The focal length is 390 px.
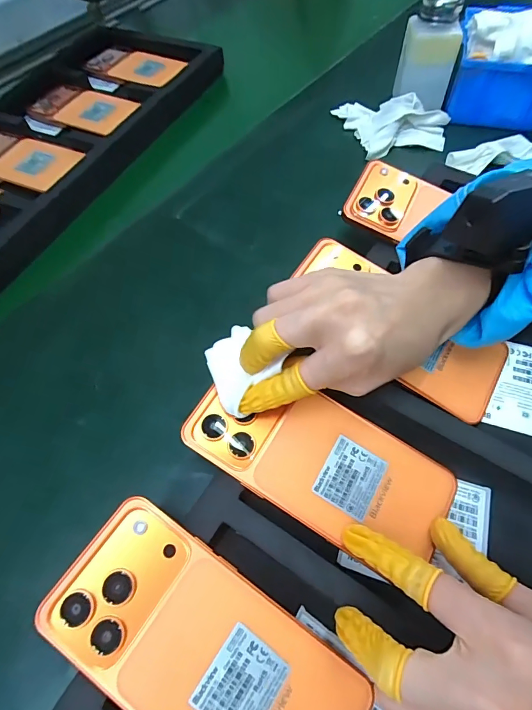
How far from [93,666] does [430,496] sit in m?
0.20

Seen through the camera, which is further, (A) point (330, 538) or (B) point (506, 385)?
(B) point (506, 385)

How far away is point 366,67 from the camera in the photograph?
0.50 m

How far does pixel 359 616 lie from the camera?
0.19 meters

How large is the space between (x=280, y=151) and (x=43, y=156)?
0.901 ft

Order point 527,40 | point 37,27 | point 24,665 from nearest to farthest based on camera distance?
1. point 24,665
2. point 527,40
3. point 37,27

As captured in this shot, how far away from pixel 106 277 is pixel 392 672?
35.6cm

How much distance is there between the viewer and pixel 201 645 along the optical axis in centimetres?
19.7

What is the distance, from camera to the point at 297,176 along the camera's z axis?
0.42m

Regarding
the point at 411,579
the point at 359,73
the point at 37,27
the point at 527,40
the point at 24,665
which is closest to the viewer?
the point at 411,579

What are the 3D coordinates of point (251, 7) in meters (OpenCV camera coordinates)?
(-0.029, -0.692, 0.768)

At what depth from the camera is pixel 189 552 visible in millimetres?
211

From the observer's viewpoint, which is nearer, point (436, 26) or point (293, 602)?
point (293, 602)

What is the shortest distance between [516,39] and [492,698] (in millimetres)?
505

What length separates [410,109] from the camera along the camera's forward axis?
41.9 cm

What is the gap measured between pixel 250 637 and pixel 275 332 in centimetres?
15.9

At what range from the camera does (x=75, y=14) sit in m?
0.62

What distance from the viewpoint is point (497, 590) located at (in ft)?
0.64

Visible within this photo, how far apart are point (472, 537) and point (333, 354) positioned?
0.483 feet

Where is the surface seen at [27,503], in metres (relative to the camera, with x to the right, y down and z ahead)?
(-0.164, 0.103, 0.266)

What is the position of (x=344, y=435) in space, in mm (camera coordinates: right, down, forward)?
(50, 51, 246)

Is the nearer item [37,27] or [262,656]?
[262,656]

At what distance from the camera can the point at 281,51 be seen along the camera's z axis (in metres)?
0.84
